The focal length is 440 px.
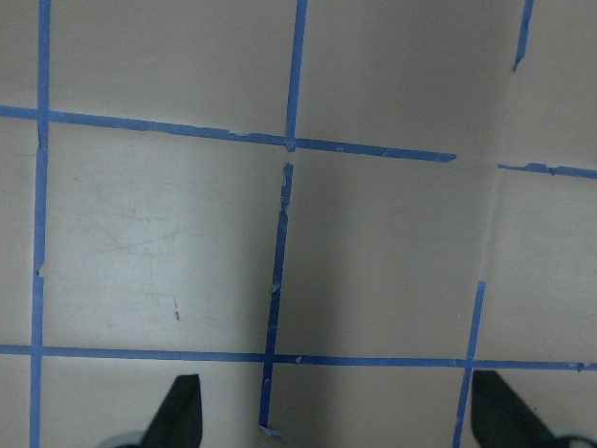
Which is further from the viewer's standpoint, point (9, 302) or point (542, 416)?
point (542, 416)

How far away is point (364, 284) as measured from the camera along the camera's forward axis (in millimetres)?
502

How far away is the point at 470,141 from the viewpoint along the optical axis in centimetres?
49.5

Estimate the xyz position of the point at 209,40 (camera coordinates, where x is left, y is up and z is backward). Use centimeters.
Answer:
(8.9, 18.1, -43.9)

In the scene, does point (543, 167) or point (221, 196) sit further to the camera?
point (543, 167)

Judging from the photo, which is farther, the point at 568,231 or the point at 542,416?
the point at 542,416

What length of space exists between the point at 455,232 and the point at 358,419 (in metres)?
0.249

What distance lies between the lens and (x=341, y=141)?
1.554 ft

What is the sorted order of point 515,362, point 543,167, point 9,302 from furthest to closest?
point 515,362, point 543,167, point 9,302

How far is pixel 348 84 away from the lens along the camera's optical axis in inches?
18.33

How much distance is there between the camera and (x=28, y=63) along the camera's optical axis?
41.9cm

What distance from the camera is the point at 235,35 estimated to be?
1.450 ft

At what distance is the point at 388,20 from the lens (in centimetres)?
46.2

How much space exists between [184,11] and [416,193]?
1.002 feet

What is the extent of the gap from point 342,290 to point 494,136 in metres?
0.242

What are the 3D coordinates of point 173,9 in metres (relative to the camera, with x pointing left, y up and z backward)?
(0.121, 0.209, -0.430)

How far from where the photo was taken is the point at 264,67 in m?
0.451

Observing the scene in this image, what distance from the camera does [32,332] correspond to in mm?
456

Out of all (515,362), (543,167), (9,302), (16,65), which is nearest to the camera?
(16,65)

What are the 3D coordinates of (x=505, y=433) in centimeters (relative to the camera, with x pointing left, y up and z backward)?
(-5.7, -5.7, -12.1)

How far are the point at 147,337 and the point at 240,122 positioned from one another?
0.249 meters

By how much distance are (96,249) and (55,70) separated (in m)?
0.177

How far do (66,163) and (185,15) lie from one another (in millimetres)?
186
